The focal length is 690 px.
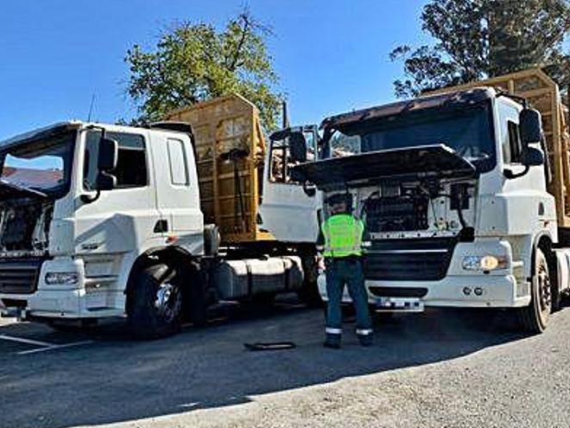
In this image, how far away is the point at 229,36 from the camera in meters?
22.0

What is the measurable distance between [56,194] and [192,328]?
2849mm

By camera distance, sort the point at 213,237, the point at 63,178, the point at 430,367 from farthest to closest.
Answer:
1. the point at 213,237
2. the point at 63,178
3. the point at 430,367

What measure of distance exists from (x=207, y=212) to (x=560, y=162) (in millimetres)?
4924

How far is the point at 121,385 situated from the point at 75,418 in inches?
41.3

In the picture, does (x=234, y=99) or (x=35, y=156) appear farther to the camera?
(x=234, y=99)

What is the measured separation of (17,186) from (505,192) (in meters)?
5.30

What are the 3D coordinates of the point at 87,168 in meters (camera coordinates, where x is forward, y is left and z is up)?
(7.71, 2.21, 0.51)

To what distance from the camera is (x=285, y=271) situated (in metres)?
10.4

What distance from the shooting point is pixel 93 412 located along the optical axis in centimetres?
506

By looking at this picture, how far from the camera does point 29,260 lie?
25.7ft

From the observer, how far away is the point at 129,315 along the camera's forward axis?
8251 mm

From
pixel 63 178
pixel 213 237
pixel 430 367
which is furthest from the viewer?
pixel 213 237

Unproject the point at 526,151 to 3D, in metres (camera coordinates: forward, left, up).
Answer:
(7.26, -2.54, 0.66)

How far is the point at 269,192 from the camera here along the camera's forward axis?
9491 millimetres

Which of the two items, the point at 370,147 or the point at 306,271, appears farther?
the point at 306,271

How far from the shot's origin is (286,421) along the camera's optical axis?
15.5 ft

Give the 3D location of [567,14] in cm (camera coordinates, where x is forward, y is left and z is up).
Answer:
(3455, -1418, 1000)

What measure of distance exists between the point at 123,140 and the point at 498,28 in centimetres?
2962

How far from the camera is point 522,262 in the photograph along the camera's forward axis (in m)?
7.27

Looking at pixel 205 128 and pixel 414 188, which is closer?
pixel 414 188

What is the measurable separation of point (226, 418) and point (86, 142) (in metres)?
4.10

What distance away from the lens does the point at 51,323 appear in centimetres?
893
